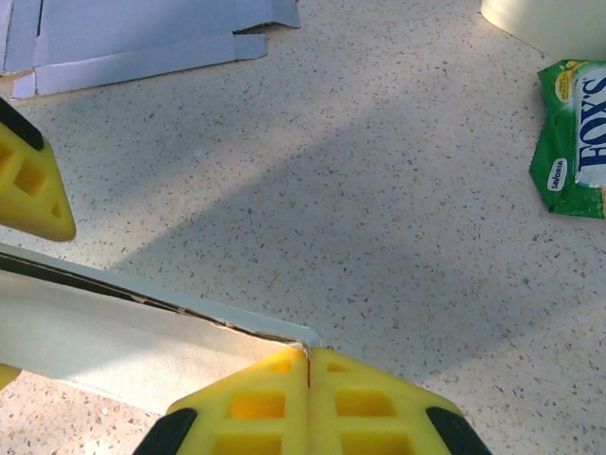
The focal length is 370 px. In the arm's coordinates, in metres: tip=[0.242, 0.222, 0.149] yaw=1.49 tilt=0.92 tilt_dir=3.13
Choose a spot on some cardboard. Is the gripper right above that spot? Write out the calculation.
Cardboard: at (125, 340)
Where the gripper would land: (332, 394)
Gap right in the picture ≈ -0.051 m
Gap up in the picture ≈ 0.009 m
Picture right, in the arm's axes = (cos(yaw), sin(yaw)) = (cos(1.49), sin(1.49)) = (0.081, 0.997)
Picture up, in the arm's axes = (-sin(yaw), cos(yaw)) = (-0.997, 0.081)
Move = gap right * picture right + gap up * picture up = -0.051 * (0.081, 0.997) + 0.009 * (-0.997, 0.081) = (-0.013, -0.050) m
New position = tip + move = (0.242, 0.222) + (-0.013, -0.050) = (0.229, 0.172) m
Distance to move = sqrt((-0.013)^2 + (-0.050)^2) = 0.052 m
Lined up (within 0.02 m)? 0.052 >= 0.02, so no
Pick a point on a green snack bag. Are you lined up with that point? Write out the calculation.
Green snack bag: at (569, 160)
Where the gripper would land: (332, 394)
Gap right in the picture ≈ 0.167 m
Gap up in the picture ≈ 0.141 m
Picture right, in the arm's axes = (cos(yaw), sin(yaw)) = (cos(1.49), sin(1.49)) = (0.081, 0.997)
Picture up, in the arm's axes = (-sin(yaw), cos(yaw)) = (-0.997, 0.081)
Move = gap right * picture right + gap up * picture up = 0.167 * (0.081, 0.997) + 0.141 * (-0.997, 0.081) = (-0.127, 0.178) m
New position = tip + move = (0.242, 0.222) + (-0.127, 0.178) = (0.115, 0.400) m
Distance to move = sqrt((-0.127)^2 + 0.178^2) = 0.219 m
Lined up (within 0.02 m)? 0.219 >= 0.02, so no
